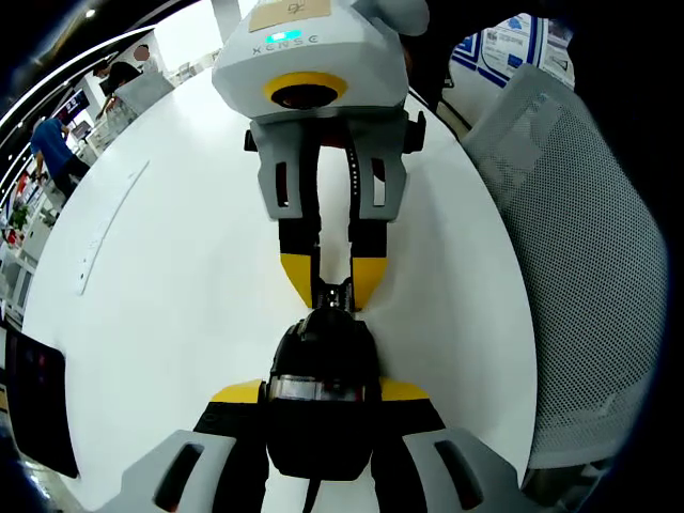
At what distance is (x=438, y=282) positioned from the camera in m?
0.174

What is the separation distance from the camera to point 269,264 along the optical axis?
19.1cm

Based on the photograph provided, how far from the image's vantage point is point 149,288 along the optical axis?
189mm

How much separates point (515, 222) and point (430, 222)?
0.132m

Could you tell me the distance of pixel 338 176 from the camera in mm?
235

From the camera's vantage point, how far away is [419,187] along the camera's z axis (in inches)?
8.77

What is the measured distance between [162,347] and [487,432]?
11.40 inches

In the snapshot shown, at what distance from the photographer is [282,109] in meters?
0.085

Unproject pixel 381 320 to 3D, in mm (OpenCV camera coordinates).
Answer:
(37, 37, 164)

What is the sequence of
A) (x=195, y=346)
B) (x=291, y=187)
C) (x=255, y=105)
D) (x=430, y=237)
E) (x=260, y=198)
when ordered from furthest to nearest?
(x=260, y=198) → (x=430, y=237) → (x=195, y=346) → (x=291, y=187) → (x=255, y=105)

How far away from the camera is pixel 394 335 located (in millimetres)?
158

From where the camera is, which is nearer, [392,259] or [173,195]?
[392,259]

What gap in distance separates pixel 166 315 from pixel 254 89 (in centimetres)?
20.4

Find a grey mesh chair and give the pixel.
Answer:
(577, 268)

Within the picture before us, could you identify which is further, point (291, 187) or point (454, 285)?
point (454, 285)

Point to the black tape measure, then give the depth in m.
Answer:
[321, 369], 0.079 m

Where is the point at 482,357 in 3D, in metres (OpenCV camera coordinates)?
(0.121, 0.069, 0.143)

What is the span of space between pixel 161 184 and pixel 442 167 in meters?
0.415

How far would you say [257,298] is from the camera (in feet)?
0.583
